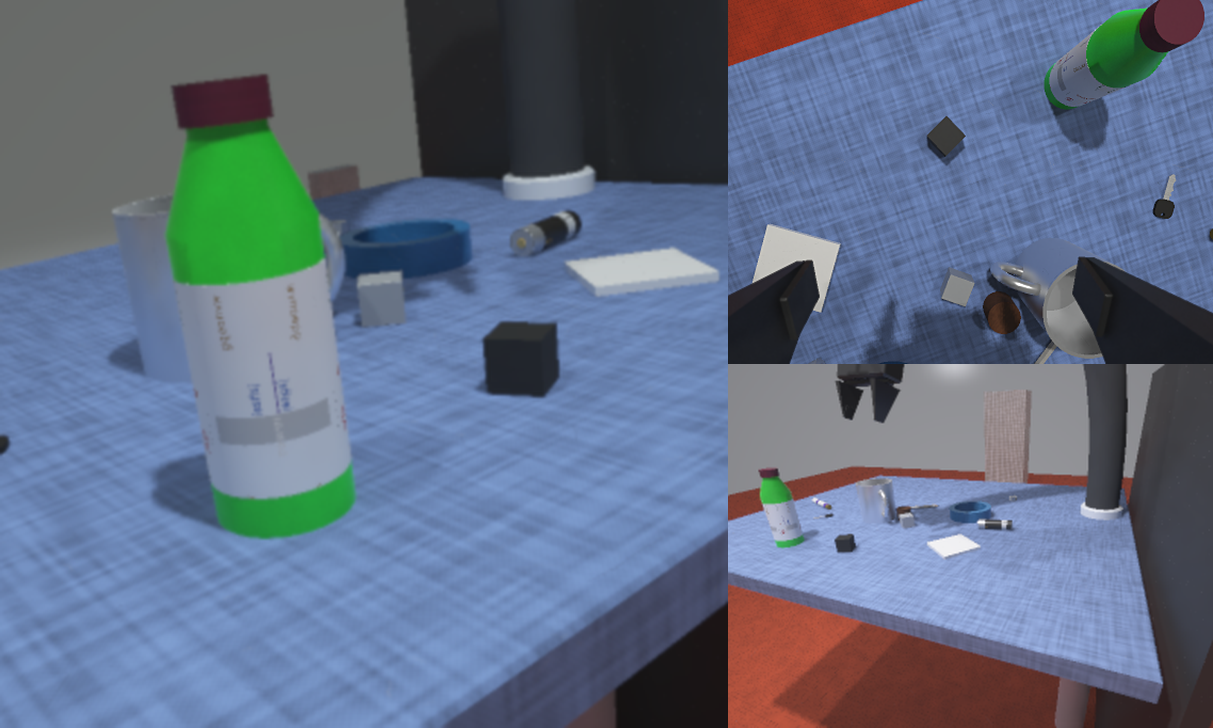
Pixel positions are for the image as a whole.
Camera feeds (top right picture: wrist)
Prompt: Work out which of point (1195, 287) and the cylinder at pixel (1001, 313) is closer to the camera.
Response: the cylinder at pixel (1001, 313)

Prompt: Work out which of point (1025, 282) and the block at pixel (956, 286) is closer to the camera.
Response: point (1025, 282)

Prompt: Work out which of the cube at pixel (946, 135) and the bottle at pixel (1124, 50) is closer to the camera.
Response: the bottle

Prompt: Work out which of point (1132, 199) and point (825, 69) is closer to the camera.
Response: point (825, 69)

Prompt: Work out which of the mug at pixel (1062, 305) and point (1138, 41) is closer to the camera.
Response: point (1138, 41)

